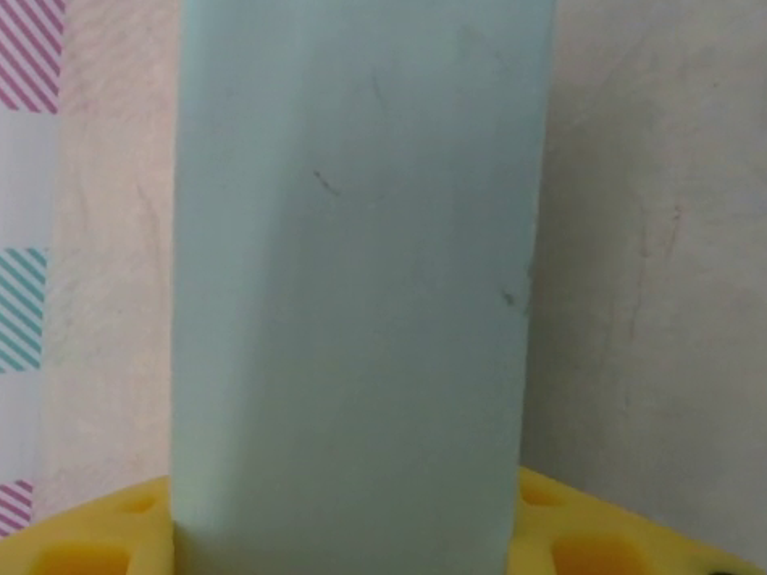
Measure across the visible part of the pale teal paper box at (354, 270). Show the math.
Actual size ≈ 3.7 cm
Edge pixels: (175, 265), (530, 275)
Apparent size = sqrt((530 - 175)^2 + (275 - 265)^2) = 355 px
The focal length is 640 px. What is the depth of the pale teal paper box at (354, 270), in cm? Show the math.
Depth = focal length * actual size / apparent size = 640 * 3.7 / 355 = 6.7 cm
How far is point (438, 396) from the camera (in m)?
0.067
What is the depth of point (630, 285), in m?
0.135
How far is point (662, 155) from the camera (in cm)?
13.0
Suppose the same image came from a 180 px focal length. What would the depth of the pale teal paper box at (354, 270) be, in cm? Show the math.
Depth = focal length * actual size / apparent size = 180 * 3.7 / 355 = 1.9 cm
